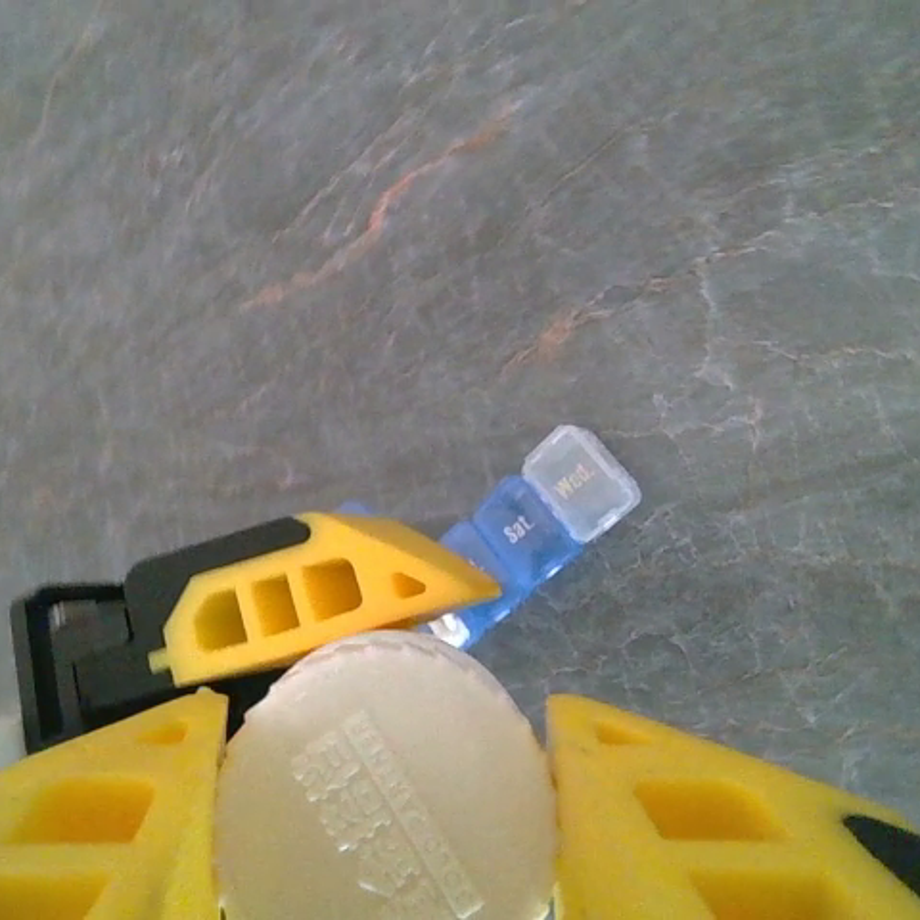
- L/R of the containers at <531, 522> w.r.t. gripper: Right.
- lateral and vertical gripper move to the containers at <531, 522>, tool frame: 52 millimeters to the right; 77 millimeters down.
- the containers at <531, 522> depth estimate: 288 millimeters.
